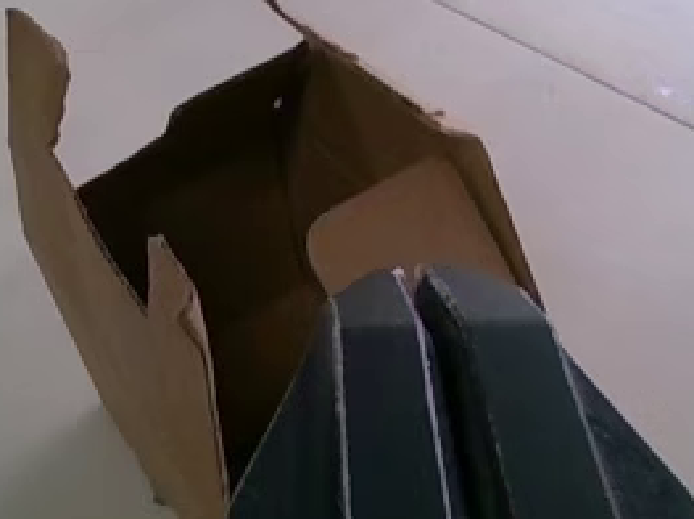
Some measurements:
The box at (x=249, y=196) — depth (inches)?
~8.6 in.
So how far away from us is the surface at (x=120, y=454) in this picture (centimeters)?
~23.9 cm.
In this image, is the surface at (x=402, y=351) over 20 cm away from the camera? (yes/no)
No.
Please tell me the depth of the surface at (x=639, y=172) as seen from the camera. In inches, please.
~10.8 in.
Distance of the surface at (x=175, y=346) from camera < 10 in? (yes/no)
Yes.
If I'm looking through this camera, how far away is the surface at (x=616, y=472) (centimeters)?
~6.6 cm.
